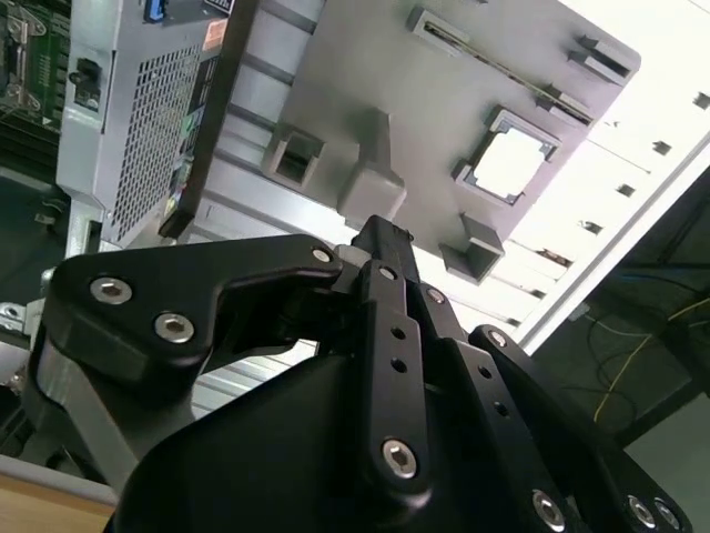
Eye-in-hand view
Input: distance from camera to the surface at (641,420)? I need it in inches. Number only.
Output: 67.5
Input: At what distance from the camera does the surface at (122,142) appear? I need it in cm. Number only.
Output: 21.0
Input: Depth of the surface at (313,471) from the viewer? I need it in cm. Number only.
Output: 6.3
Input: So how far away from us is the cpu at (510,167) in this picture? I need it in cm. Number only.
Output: 33.7
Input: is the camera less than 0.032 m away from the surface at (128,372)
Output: No
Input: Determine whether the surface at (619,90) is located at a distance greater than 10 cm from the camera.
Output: Yes
